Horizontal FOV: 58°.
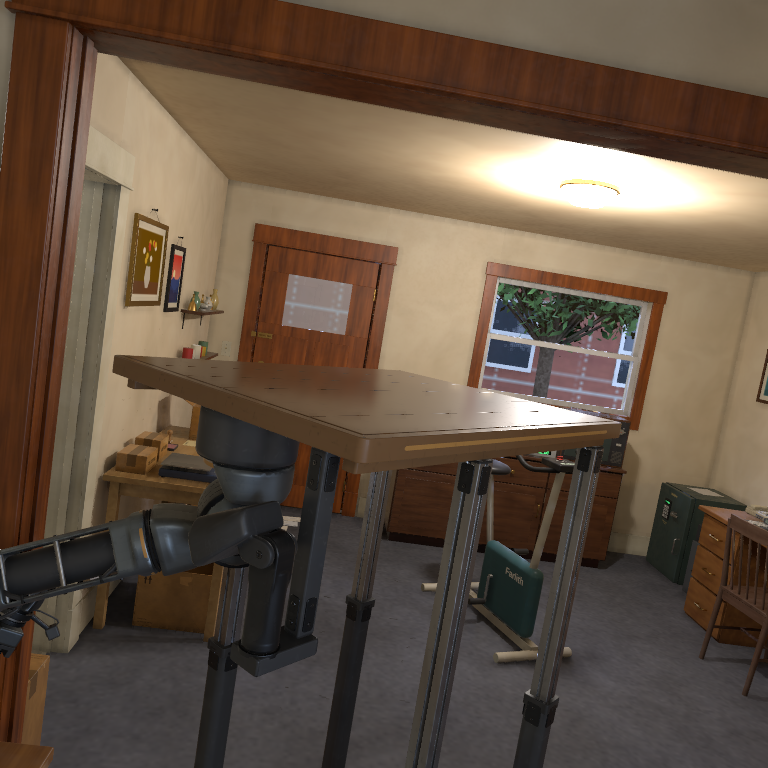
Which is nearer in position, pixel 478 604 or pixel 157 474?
pixel 157 474

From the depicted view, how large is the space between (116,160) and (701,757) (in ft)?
11.526

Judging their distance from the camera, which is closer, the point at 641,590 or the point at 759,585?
the point at 759,585

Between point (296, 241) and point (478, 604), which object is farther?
point (296, 241)

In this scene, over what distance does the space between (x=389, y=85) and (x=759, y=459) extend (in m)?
4.880

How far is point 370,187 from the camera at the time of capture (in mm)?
4549

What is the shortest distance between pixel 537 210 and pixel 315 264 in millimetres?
1782

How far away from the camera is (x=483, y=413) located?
113.9 cm

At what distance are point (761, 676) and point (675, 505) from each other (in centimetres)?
162.3

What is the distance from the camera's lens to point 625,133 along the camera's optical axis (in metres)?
1.419

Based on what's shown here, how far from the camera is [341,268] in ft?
17.481

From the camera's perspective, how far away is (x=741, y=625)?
13.951 feet

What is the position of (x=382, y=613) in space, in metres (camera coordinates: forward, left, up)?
(3.905, 0.009, -1.308)

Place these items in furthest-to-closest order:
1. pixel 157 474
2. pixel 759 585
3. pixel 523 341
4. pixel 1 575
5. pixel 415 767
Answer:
pixel 523 341
pixel 759 585
pixel 157 474
pixel 415 767
pixel 1 575

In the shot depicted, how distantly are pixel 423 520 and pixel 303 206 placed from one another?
8.382 feet

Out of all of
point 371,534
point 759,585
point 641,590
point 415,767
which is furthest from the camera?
point 641,590

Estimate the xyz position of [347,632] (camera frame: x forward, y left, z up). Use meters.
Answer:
(1.713, 0.091, -0.621)

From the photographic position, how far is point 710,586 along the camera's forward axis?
439.9 cm

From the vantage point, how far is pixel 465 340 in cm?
548.5

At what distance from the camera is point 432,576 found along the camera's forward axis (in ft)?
15.034

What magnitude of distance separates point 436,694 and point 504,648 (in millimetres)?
2908

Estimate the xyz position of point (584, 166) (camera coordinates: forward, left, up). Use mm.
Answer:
(3085, -903, 979)

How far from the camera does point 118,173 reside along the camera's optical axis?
2719 mm
